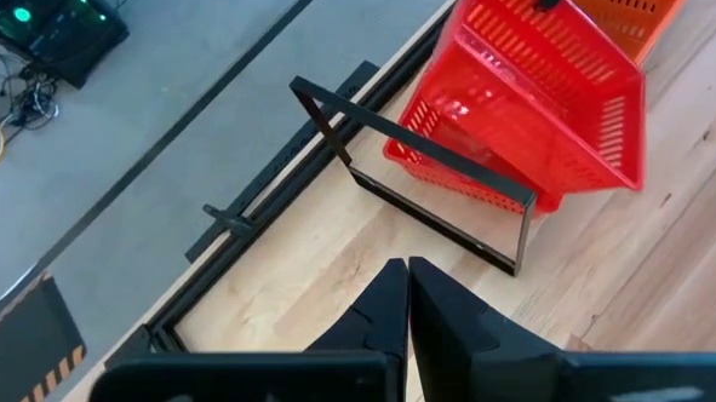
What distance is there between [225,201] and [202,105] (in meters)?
0.58

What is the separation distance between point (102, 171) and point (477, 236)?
6.863 feet

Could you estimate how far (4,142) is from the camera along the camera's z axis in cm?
231.1

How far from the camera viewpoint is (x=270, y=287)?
450 millimetres

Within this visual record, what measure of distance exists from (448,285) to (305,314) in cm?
36.3

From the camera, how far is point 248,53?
1.96 meters

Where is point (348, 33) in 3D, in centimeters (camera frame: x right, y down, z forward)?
(-4.4, -76.7, 180.3)

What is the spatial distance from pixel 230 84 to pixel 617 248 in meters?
1.88

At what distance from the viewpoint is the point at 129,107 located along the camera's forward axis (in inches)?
82.14

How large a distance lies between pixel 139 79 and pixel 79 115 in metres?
0.40

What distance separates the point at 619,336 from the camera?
32.8 centimetres

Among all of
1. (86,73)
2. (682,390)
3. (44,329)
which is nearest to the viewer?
(682,390)

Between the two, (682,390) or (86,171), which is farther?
(86,171)

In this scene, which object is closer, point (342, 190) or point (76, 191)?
point (342, 190)

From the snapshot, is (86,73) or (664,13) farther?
(86,73)

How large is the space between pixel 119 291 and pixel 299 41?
1.36 metres

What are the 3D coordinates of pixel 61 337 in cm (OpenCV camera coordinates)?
(-123.1, 56.6, 163.5)

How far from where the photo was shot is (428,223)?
416 mm

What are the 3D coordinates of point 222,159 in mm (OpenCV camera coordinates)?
(-594, -182, 1736)

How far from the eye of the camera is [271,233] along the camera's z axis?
47.9 cm

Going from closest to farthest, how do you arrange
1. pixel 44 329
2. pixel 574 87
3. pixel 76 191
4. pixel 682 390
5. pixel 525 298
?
pixel 682 390
pixel 574 87
pixel 525 298
pixel 44 329
pixel 76 191

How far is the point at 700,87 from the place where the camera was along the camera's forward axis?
389 mm

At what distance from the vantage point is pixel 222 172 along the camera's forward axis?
1.70m
